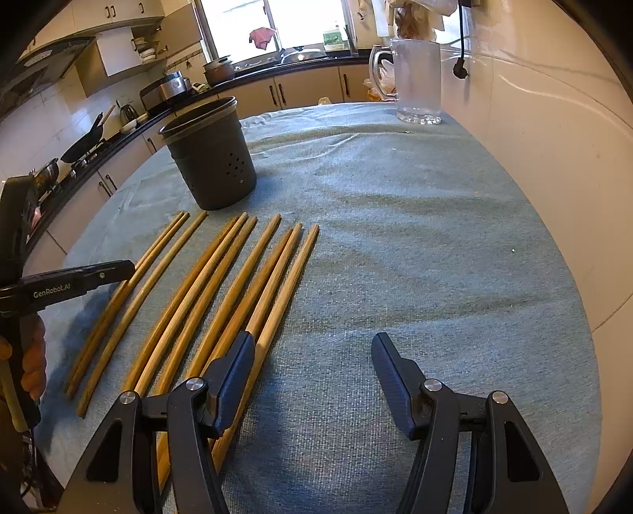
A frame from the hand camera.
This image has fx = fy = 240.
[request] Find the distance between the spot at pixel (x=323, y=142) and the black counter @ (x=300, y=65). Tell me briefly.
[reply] Straight line: 117.7 centimeters.
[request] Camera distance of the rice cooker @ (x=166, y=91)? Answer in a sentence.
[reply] It's about 102.3 centimeters away.
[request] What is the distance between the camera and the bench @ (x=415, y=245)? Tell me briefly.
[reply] Somewhere near 15.9 centimeters.
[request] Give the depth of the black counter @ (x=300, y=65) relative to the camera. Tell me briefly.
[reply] Close to 96.3 centimeters.
